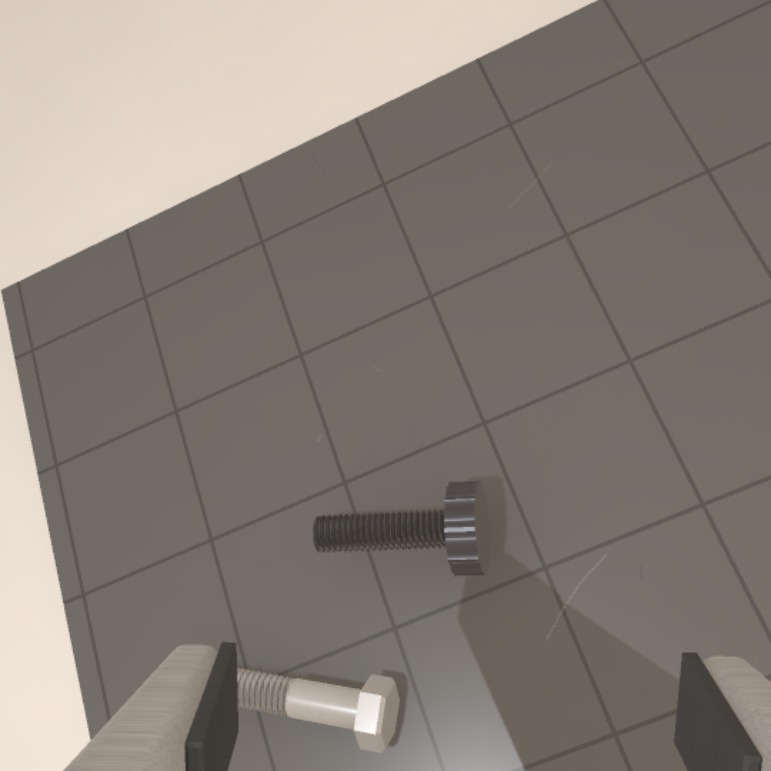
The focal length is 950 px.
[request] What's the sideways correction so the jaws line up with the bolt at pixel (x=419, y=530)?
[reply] left by 0.1 inches
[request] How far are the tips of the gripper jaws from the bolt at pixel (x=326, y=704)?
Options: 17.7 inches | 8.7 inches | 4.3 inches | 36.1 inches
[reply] 4.3 inches
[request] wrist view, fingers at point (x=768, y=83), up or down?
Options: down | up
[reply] up
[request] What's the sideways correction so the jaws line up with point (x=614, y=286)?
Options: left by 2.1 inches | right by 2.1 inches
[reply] right by 2.1 inches
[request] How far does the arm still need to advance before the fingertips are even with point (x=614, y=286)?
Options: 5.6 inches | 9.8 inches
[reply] 5.6 inches
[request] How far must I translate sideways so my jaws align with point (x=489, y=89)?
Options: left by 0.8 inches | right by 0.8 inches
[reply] right by 0.8 inches
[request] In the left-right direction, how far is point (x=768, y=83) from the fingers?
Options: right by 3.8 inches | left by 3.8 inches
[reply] right by 3.8 inches
